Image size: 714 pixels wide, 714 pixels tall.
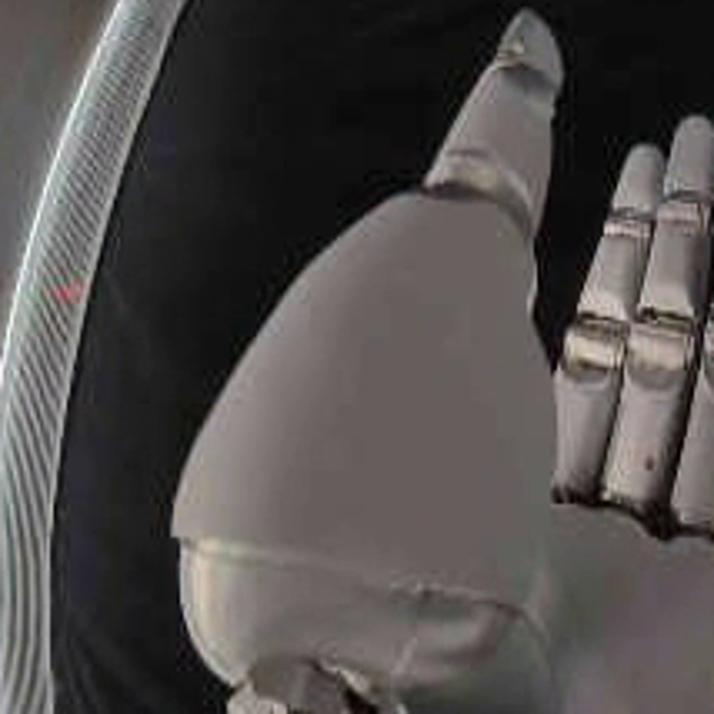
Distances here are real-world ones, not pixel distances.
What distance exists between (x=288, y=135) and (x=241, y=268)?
0.846 ft

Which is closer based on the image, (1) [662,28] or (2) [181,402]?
(1) [662,28]

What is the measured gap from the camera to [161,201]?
4.387 ft

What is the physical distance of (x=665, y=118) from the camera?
0.474 metres

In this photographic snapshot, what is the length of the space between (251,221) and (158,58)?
107.1 centimetres

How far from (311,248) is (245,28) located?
74.6 centimetres

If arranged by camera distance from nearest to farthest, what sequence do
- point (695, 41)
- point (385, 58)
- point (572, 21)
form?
point (695, 41) → point (572, 21) → point (385, 58)

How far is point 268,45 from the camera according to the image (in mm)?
1116

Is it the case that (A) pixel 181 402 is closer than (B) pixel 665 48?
No

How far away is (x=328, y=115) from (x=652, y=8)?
25.79 inches

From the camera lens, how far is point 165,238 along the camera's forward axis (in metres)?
1.278

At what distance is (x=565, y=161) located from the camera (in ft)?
1.860

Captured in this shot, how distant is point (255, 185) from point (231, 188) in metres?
0.096

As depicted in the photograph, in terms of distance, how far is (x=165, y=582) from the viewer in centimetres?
107.4

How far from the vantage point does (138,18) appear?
5.071ft

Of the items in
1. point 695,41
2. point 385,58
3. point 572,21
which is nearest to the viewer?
point 695,41

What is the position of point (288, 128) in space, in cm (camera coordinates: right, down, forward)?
(-17.1, -40.2, 98.8)

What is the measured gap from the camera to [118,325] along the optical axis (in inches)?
54.61

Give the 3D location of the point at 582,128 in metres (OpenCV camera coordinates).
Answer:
(0.317, -0.262, 0.558)

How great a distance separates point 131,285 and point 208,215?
0.408 metres

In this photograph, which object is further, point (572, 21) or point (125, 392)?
point (125, 392)

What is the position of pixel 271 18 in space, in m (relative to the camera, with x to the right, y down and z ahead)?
(-0.281, -0.728, 1.134)

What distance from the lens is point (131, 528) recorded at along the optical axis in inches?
47.08
